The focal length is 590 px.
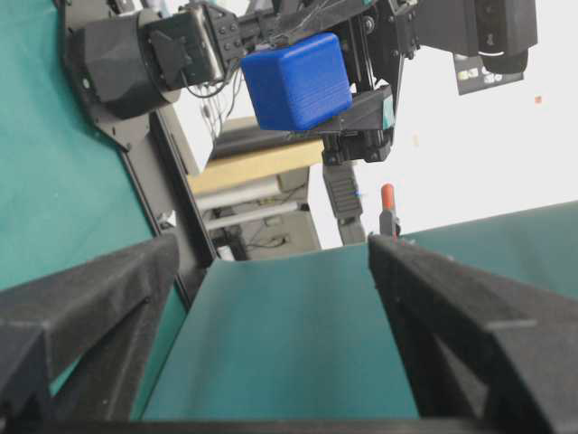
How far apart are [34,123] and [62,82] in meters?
0.086

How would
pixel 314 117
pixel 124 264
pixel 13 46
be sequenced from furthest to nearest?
pixel 13 46
pixel 314 117
pixel 124 264

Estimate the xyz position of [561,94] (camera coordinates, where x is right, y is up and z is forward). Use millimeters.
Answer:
(1270, 608, 2703)

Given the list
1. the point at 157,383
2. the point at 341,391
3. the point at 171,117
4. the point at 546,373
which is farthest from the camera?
the point at 171,117

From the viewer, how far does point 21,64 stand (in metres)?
0.589

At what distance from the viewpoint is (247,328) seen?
0.805m

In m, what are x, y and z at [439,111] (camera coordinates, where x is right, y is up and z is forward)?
(0.720, 0.537, 2.752)

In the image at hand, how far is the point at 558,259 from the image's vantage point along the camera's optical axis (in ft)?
2.368

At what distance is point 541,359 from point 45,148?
603 millimetres

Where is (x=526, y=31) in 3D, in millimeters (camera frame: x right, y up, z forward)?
(146, 118, 356)

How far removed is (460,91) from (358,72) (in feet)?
7.960

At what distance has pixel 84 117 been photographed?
2.254 ft

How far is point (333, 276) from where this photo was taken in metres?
0.879

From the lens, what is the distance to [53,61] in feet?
2.124

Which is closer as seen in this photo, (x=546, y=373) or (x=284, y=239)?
(x=546, y=373)

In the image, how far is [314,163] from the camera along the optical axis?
2237mm

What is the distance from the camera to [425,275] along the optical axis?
0.398ft

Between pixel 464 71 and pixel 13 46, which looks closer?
pixel 13 46

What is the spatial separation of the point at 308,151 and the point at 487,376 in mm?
2133

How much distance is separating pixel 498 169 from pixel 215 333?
2.367 meters

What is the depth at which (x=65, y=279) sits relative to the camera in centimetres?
11.3

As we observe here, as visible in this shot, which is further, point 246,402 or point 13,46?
point 246,402

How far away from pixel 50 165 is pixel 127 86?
14.6cm
